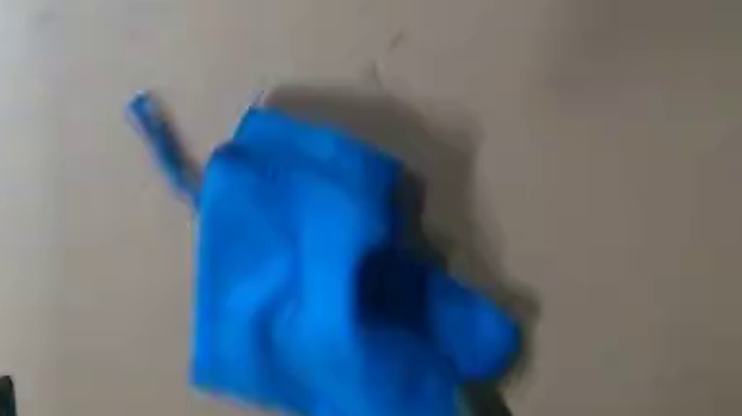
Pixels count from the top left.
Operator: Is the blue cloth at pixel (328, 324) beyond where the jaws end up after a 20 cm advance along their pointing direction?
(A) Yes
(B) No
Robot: B
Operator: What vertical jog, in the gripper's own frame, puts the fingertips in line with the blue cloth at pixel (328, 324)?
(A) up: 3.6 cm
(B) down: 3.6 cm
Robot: B
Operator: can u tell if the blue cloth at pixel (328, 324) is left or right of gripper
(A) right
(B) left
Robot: A
